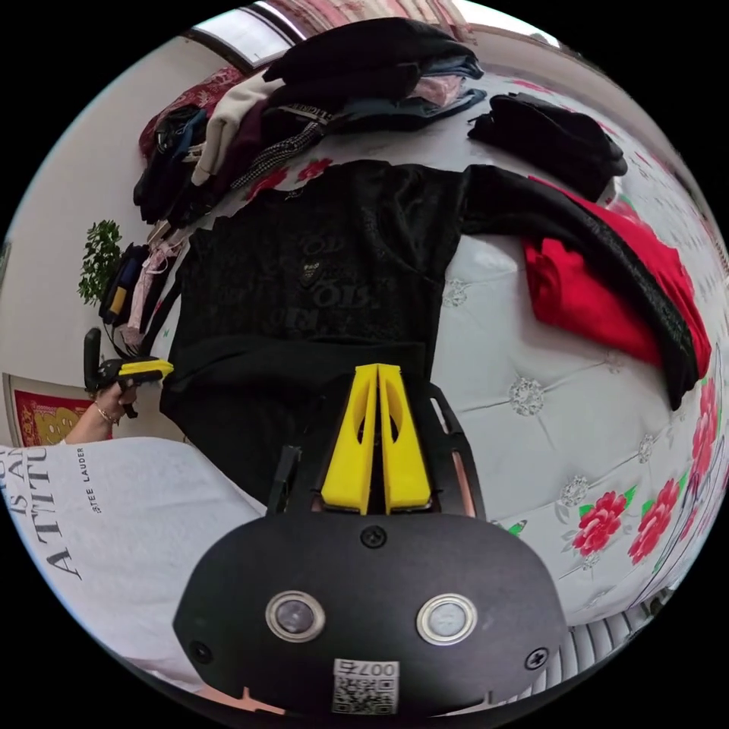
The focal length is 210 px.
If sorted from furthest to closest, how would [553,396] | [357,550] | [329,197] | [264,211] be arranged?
[264,211] > [329,197] > [553,396] > [357,550]

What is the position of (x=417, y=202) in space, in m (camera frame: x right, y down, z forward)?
(0.062, -0.190, 0.192)

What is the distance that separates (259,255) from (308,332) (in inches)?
7.70

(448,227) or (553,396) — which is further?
(448,227)

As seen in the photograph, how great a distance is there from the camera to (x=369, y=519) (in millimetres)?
48

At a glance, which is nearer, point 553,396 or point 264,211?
point 553,396

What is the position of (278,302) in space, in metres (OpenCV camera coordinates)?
(-0.112, -0.091, 0.264)

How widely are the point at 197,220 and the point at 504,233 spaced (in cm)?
91.8

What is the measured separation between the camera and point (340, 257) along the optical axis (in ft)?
0.773

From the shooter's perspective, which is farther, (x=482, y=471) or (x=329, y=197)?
(x=329, y=197)

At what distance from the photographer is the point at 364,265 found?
0.218 metres

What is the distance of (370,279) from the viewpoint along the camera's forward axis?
21.3 cm

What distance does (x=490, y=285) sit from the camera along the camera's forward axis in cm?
17.5

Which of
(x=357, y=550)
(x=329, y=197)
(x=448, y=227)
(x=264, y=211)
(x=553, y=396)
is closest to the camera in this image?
(x=357, y=550)

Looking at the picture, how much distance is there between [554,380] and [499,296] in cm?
9.4

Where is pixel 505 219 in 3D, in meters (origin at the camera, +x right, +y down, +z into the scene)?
(0.144, -0.152, 0.154)

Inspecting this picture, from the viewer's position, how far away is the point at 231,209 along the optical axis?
0.413m

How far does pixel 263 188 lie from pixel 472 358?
542mm

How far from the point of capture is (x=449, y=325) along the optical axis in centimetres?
18.6

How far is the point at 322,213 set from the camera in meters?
0.260

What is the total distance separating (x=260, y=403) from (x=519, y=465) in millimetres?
286

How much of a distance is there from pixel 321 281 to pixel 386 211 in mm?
112

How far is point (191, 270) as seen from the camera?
1.233 feet
